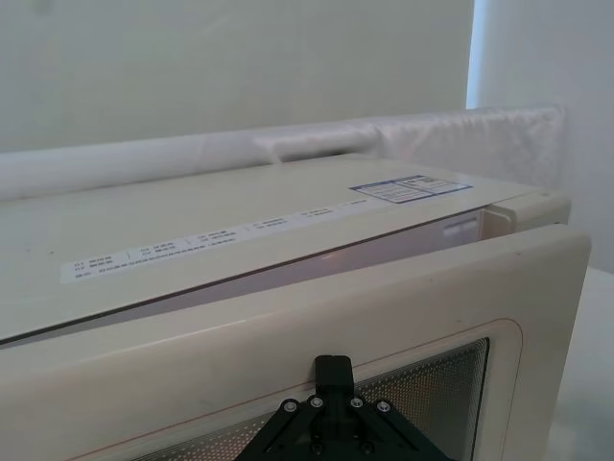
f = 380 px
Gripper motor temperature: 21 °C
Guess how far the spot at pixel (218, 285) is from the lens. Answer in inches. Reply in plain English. 7.4 inches or so.
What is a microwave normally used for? It is normally used for heating food and drinks.
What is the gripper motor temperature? The gripper motor temperature is 21 °C.
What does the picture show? A robot gripper is in front of a cream-coloured microwave whose door is slightly open, with pale walls and white fabric behind it.
